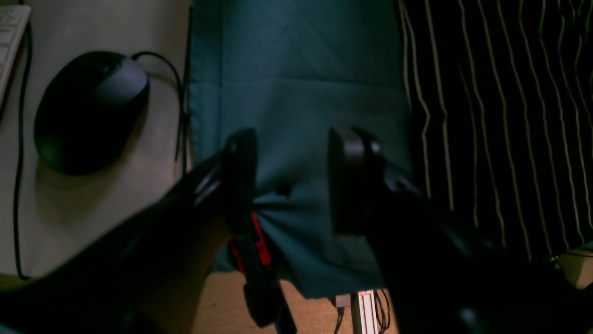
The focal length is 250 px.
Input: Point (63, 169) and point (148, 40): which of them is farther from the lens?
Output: Point (148, 40).
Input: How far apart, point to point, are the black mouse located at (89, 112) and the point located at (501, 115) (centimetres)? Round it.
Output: 39 centimetres.
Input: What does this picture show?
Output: It shows a gripper's dark fingers over a teal cloth, with a black wired mouse on one side and dark striped fabric on the other.
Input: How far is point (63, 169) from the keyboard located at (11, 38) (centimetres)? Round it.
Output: 13 centimetres.
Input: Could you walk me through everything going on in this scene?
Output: A black computer mouse with a cable sits on a pale surface at the left, with the edge of what looks like a keyboard in the corner above it. Beside it lies a smooth teal cloth, and to the right is a dark fabric with light stripes. Blurry dark gripper fingers reach in from the bottom, near something red and black and a few thin wires over a tan floor.
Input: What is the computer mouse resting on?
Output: A pale, light-coloured surface.
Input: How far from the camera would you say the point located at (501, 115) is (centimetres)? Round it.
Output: 27 centimetres.
